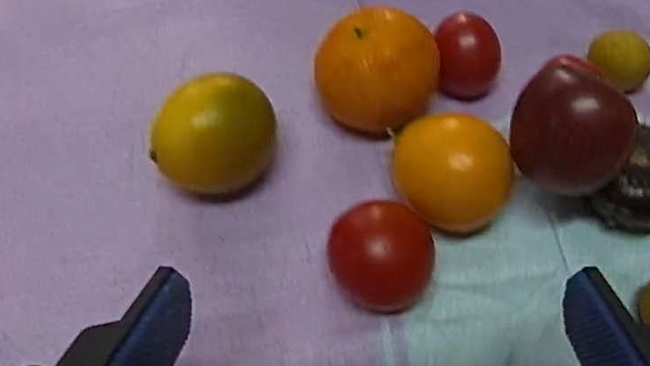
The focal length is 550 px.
> Going left to right through the image, is the yellow-green citrus at [213, 134] the first of the yellow-green citrus at [213, 134] and the dark red plum at [570, 125] you would count?
[A] yes
[B] no
[A]
> Suppose a haze effect is added that grows stronger toward the bottom of the picture; which of the yellow-green citrus at [213, 134] or the red tomato at [379, 255] looks hazier?
[A] the red tomato
[B] the yellow-green citrus
[A]
> To separate the yellow-green citrus at [213, 134] from the dark red plum at [570, 125] by inserting the gripper between them, on which side of the dark red plum at [570, 125] does it enter in the image, left or right?
[A] left
[B] right
[A]
